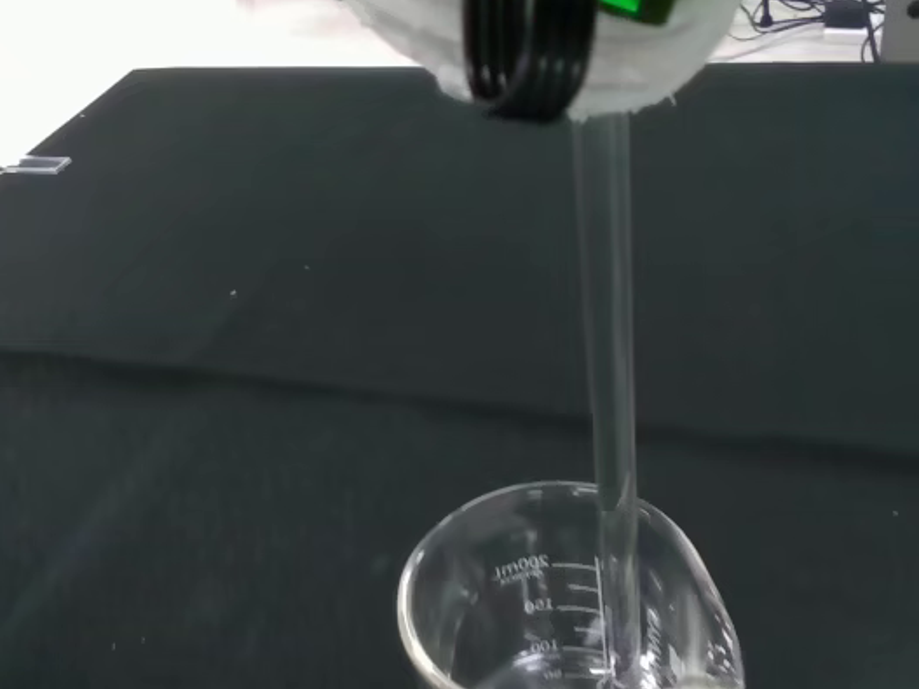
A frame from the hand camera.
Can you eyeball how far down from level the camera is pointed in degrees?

About 36°.

